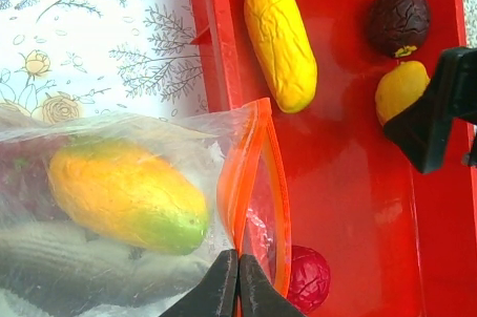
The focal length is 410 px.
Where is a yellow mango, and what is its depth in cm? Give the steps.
Position in the image: (276, 30)
Opposite edges: (254, 50), (306, 33)
Span in pixels = √((306 - 254)² + (50 - 33)²) = 55 px
True span ≈ 4.8 cm
Distance = focal length × true span / span in pixels = 410 × 4.8 / 55 = 35.8 cm
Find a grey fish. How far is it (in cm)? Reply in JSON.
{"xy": [66, 272], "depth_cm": 29.4}
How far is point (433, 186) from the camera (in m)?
0.48
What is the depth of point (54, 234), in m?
0.29
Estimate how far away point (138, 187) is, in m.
0.25
